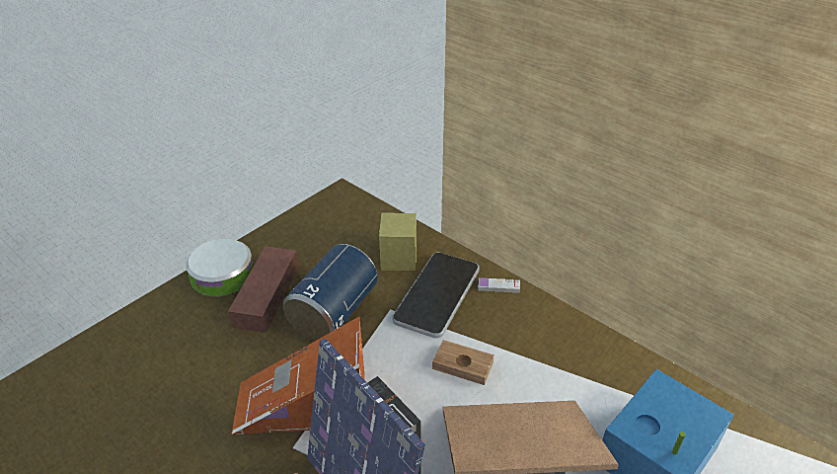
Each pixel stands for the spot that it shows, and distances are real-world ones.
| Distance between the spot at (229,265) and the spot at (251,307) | 3.3 inches |
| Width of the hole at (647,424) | 0.9 inches |
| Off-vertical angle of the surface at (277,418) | 0 deg |
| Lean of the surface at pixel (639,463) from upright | 0 deg |
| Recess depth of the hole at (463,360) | 0.4 inches |
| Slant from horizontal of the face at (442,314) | 0 deg |
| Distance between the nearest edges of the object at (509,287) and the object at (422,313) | 0.2 inches |
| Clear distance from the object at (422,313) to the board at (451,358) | 0.5 inches |
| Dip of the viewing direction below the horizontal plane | 40 deg |
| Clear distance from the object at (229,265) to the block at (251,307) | 0.3 inches |
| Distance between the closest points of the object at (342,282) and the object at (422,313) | 1.6 inches |
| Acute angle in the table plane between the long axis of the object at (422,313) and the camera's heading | 25 deg |
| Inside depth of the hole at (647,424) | 0.2 inches |
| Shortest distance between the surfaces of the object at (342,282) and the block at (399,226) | 1.6 inches |
